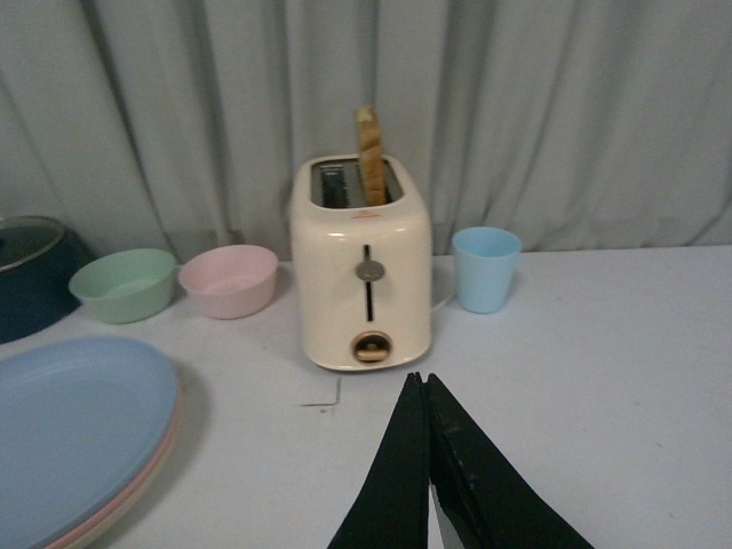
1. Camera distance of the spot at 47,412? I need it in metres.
That's 0.419 metres.
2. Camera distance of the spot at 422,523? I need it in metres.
That's 0.061 metres.
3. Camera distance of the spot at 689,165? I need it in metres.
That's 0.589 metres.
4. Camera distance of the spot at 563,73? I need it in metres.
That's 0.514 metres.
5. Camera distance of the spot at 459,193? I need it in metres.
That's 0.600 metres.
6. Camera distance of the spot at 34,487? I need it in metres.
That's 0.353 metres.
